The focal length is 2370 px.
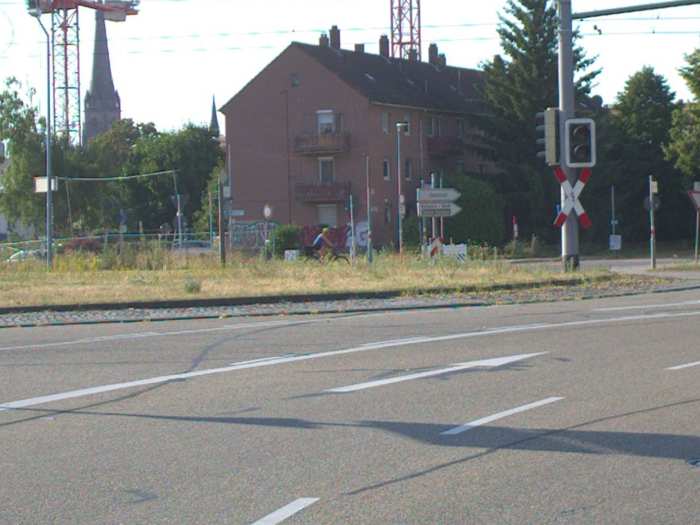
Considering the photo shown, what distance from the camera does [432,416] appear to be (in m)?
17.9

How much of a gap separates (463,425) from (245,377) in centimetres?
488

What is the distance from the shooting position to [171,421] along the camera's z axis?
17.7m

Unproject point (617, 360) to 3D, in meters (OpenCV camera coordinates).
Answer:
(2.62, 0.95, 23.22)

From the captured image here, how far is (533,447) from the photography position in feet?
51.0

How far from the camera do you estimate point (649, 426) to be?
16.9 meters

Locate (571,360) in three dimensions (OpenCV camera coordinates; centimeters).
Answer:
(218, 95, 2335)

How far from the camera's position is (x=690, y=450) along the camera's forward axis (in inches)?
600

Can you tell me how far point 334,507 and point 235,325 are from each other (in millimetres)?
17289

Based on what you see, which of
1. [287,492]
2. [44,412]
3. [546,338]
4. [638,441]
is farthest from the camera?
[546,338]

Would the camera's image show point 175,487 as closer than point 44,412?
Yes

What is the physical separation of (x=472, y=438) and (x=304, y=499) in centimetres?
355

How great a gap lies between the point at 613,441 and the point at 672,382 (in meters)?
4.56

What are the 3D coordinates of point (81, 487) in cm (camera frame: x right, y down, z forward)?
(-153, 128, 1352)

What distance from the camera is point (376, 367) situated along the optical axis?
22650mm

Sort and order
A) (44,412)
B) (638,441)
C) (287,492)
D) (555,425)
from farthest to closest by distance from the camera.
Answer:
1. (44,412)
2. (555,425)
3. (638,441)
4. (287,492)

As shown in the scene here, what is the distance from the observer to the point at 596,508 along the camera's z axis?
12375mm

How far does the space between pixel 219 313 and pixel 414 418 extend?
14.3m

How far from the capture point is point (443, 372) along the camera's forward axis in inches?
867

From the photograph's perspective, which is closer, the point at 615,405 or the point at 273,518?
the point at 273,518

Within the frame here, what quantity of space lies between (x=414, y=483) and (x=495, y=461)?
3.74 ft

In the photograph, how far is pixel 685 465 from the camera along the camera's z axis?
14460 millimetres

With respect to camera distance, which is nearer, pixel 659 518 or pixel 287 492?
pixel 659 518
